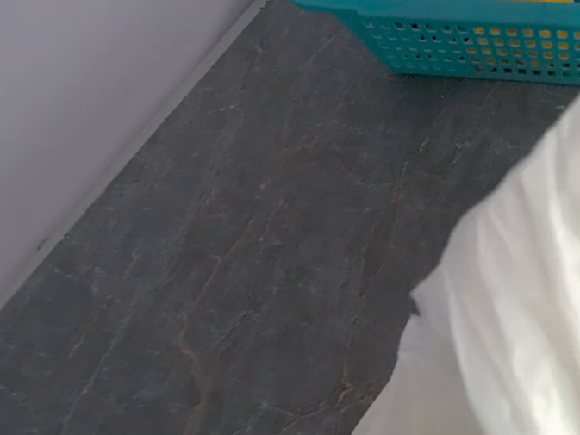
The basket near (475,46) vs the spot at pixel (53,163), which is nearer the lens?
The basket near (475,46).
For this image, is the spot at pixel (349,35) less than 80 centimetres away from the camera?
Yes.
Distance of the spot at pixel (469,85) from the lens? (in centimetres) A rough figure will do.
Roughly 42 centimetres.
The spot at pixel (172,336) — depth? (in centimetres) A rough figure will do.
Roughly 44 centimetres.
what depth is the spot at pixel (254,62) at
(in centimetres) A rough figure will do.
Roughly 52 centimetres.
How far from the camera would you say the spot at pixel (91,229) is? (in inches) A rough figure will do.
Roughly 20 inches.
